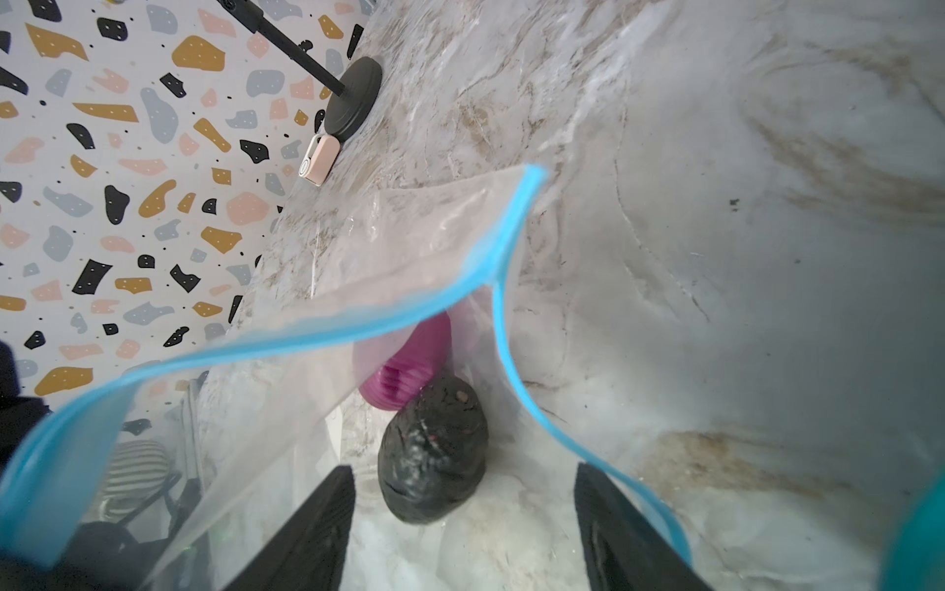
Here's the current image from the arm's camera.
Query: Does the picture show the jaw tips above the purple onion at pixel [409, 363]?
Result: No.
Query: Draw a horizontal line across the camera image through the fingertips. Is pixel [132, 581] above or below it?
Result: Pixel [132, 581] appears below the fingertips in the camera image.
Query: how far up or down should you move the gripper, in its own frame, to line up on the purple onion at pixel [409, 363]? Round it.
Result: It's 4 centimetres down.
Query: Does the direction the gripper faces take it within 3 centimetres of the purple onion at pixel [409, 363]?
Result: No.
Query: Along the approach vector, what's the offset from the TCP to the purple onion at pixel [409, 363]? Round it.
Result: Looks like 10 centimetres.
